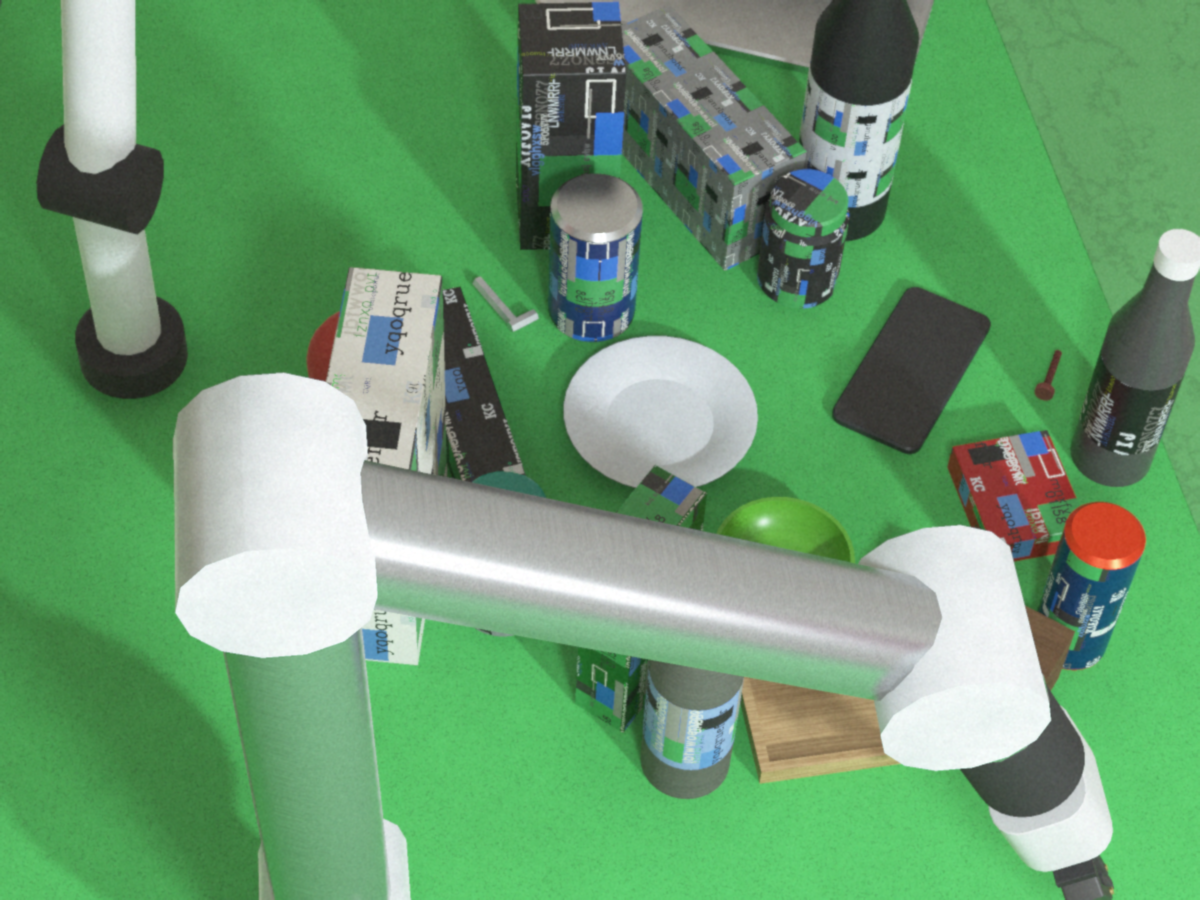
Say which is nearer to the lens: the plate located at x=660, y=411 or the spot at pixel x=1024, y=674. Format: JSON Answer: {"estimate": "spot at pixel x=1024, y=674"}
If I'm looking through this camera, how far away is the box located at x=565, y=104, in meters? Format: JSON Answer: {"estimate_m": 1.78}
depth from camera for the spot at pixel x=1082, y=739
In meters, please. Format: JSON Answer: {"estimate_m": 1.42}
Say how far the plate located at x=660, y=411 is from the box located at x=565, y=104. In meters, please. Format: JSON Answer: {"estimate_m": 0.23}
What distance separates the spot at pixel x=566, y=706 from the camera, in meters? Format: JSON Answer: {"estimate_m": 1.67}
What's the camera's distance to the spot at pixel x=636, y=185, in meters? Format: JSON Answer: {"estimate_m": 1.95}
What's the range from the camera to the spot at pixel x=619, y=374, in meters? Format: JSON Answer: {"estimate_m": 1.83}
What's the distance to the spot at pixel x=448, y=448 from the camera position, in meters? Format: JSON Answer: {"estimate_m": 1.76}
